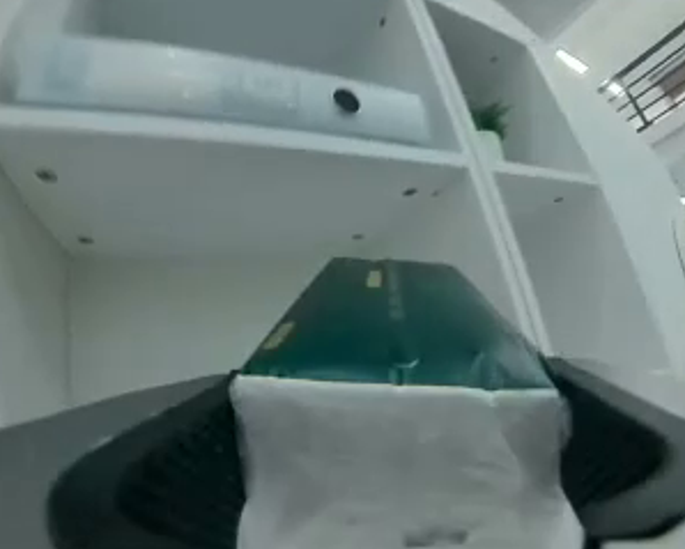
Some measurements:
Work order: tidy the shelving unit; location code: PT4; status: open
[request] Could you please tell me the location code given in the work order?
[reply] The location code in the work order is PT4.
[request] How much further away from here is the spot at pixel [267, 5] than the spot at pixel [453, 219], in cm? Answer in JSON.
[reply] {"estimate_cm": 5.0}
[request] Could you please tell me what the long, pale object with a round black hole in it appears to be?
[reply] A ring binder
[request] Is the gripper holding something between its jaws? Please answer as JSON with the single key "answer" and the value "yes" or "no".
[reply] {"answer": "yes"}
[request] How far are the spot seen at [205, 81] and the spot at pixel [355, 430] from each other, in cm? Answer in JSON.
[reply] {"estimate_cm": 22.8}
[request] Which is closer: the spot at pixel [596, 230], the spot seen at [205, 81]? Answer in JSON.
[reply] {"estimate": "spot seen at [205, 81]"}
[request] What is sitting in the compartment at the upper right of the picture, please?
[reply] A small potted plant
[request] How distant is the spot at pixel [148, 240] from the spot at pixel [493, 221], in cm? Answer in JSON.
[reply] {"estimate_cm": 33.7}
